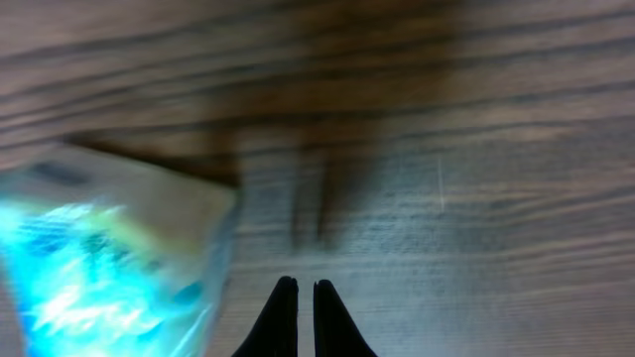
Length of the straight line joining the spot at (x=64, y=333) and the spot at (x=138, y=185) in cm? The spot at (x=64, y=333) and the spot at (x=138, y=185) sit about 4.4 cm from each other.
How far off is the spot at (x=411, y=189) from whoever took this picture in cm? From where the picture was taken, the spot at (x=411, y=189) is about 8.9 cm away.
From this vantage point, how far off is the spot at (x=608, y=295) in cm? Seen from the camera, the spot at (x=608, y=295) lies at a depth of 10.3 cm.
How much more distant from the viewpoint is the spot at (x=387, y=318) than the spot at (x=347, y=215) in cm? The depth gap between the spot at (x=347, y=215) and the farther spot at (x=387, y=318) is 2.3 cm.
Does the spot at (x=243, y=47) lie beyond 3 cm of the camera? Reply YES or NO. YES
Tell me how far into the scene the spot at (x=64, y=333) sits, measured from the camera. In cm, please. The z-distance from the camera to the spot at (x=64, y=333) is 8.5 cm.
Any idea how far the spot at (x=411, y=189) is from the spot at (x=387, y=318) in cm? The estimated distance from the spot at (x=387, y=318) to the spot at (x=411, y=189) is 5.7 cm.
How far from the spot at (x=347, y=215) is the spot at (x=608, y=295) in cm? Measured point to point, the spot at (x=608, y=295) and the spot at (x=347, y=215) are 8.9 cm apart.
